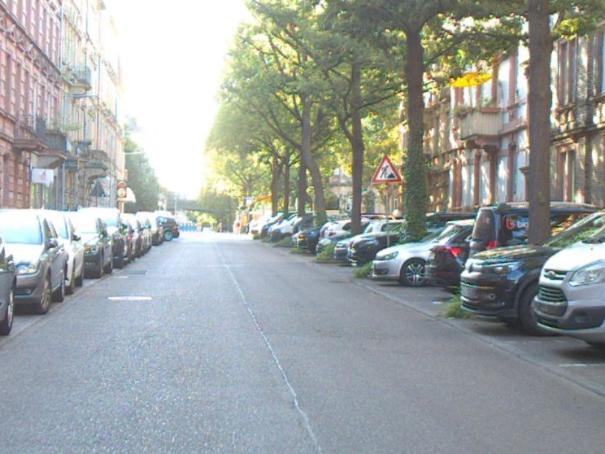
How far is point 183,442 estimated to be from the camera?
869 cm

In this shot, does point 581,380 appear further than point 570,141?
No

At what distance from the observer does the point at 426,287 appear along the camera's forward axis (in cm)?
2916

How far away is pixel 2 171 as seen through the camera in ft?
163

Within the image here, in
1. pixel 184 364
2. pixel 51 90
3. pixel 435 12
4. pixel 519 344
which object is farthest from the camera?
pixel 51 90

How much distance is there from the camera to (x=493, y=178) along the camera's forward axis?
5655 cm

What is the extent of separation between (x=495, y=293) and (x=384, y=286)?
11.2 meters

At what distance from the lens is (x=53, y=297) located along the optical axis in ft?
64.7

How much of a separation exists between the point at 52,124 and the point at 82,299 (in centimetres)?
3861

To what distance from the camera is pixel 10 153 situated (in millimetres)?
51733

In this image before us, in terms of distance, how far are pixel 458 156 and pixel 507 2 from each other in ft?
113

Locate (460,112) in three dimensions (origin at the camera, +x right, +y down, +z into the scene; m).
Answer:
(6.68, -4.64, 56.11)

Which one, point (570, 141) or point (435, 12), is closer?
point (435, 12)

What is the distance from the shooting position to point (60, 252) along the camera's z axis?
20774 mm

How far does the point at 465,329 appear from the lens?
1875 cm

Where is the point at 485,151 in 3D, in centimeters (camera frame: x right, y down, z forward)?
(794, -310, 5745)

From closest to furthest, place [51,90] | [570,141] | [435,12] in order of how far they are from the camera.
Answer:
[435,12] → [570,141] → [51,90]

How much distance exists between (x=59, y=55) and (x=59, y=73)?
36.7 inches

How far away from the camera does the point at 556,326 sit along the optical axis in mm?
15270

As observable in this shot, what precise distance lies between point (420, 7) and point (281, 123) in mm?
44437

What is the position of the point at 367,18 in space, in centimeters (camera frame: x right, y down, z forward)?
(153, -467, 3080)

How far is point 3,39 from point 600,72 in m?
22.2
